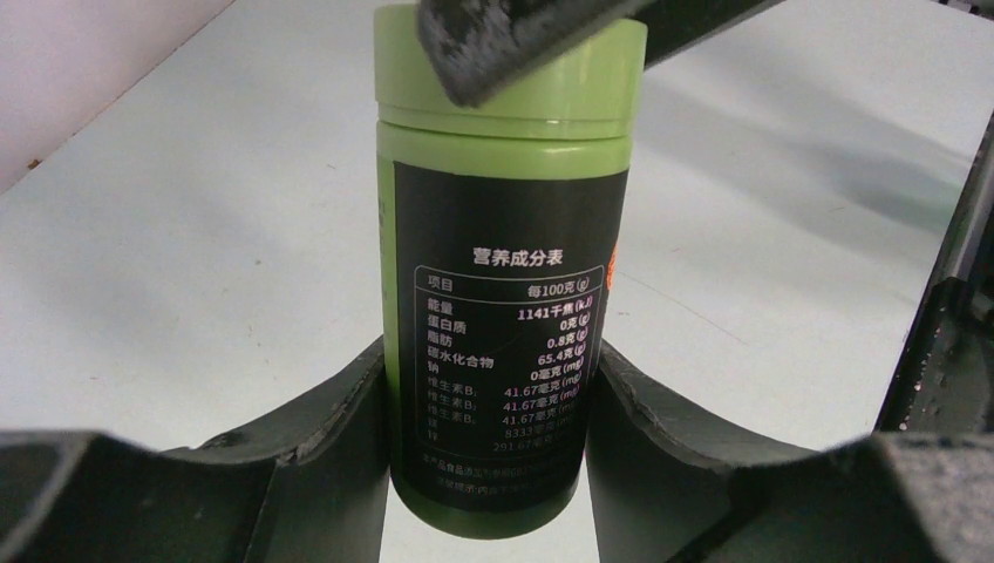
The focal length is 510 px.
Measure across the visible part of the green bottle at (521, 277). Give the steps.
Actual size ≈ 4.5 cm
Edges: (381, 268), (610, 283)
Size in the image = sqrt((610 - 381)^2 + (283 - 268)^2) = 229 px
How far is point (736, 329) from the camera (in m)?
0.373
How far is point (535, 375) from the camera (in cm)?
9.5
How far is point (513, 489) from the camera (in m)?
0.105
